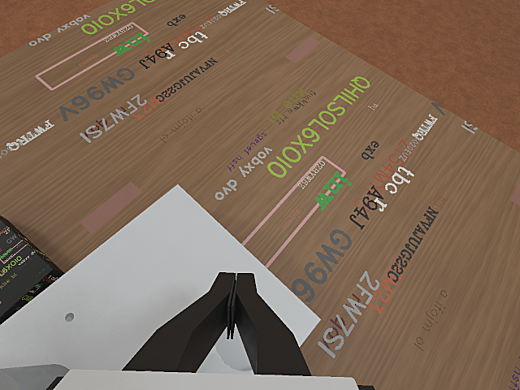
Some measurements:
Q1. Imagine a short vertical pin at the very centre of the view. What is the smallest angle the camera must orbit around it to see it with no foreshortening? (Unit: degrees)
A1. 63

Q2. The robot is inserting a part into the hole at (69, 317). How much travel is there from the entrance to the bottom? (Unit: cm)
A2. 0.3

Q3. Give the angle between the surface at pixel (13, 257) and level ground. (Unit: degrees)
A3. 0

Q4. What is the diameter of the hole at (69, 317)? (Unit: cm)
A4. 0.7

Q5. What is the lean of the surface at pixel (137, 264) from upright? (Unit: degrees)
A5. 90

